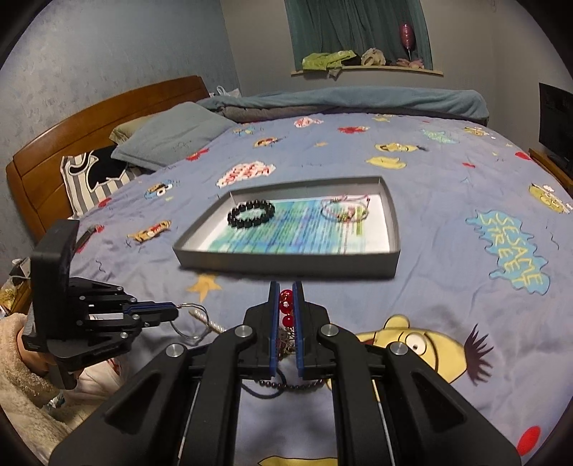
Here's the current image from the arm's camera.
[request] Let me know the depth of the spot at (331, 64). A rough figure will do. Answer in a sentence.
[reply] The depth is 169 centimeters.
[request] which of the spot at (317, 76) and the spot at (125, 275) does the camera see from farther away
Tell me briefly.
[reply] The spot at (317, 76).
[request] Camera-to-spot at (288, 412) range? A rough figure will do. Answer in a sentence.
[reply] The spot at (288, 412) sits about 14 centimeters away.
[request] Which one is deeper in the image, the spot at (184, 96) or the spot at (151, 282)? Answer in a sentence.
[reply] The spot at (184, 96) is further away.
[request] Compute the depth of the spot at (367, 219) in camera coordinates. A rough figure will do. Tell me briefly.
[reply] Around 30 centimeters.
